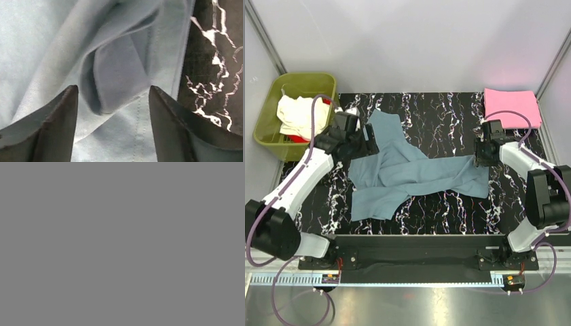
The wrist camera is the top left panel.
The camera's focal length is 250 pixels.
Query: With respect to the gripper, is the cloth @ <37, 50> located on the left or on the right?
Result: left
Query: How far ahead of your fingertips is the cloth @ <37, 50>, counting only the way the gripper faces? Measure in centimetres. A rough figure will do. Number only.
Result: 4
